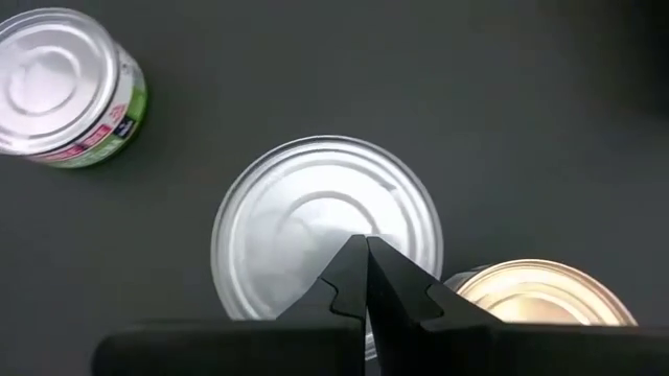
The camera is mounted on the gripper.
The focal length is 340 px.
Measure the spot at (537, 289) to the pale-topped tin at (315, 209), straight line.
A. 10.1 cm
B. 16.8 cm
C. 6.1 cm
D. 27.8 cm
A

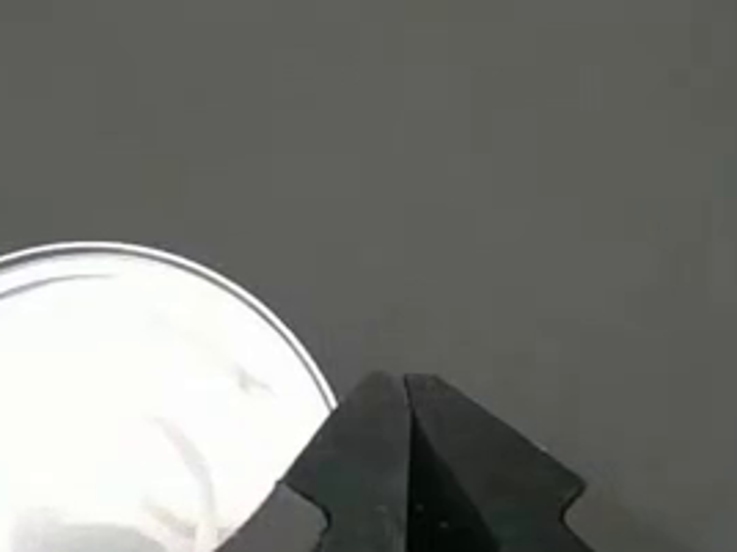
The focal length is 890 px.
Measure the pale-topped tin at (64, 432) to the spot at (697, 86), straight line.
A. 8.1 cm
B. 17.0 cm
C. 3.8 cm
B

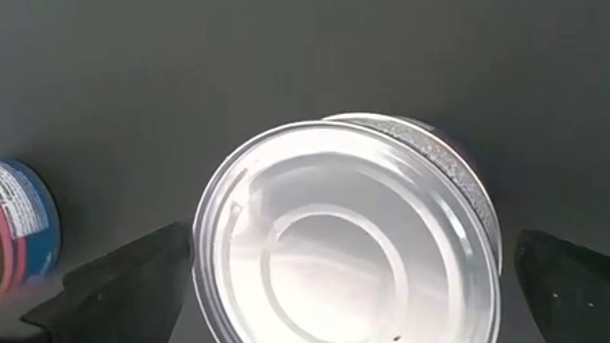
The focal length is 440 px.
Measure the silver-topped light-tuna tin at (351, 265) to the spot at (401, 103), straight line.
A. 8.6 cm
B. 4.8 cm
A

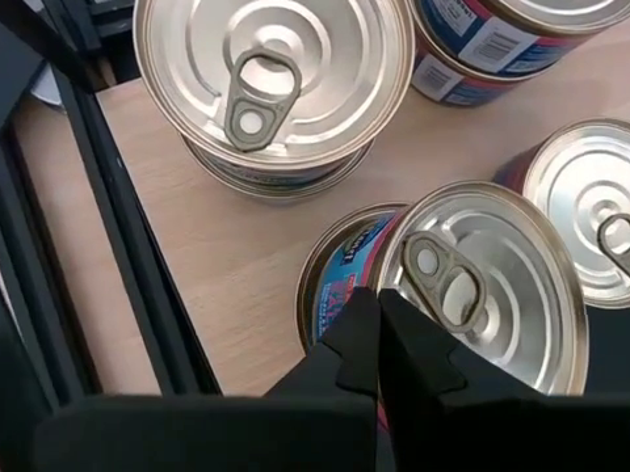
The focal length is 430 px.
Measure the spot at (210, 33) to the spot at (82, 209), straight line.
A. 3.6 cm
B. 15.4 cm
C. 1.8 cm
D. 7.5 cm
B

